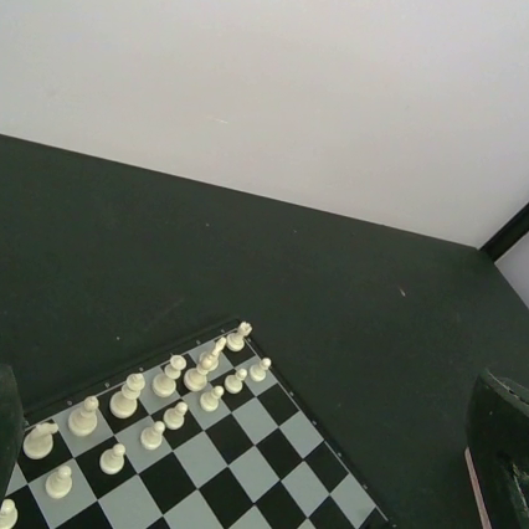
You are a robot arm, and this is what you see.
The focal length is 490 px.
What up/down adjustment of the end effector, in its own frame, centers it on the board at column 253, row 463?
Down by 25.1 centimetres
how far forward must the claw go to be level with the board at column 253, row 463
Approximately 19.0 centimetres
